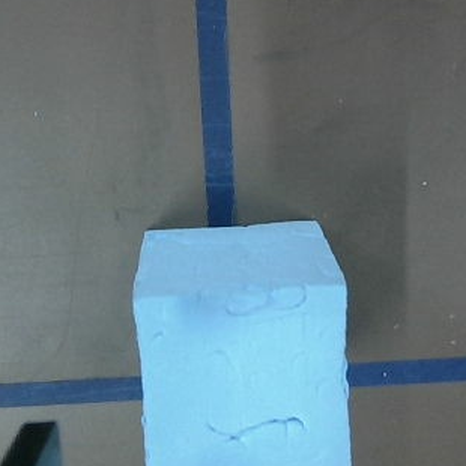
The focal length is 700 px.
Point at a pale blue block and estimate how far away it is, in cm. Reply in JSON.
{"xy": [238, 305], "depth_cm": 18.9}
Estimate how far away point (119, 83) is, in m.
0.233
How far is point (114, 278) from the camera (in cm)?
25.0
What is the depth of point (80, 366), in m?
0.258
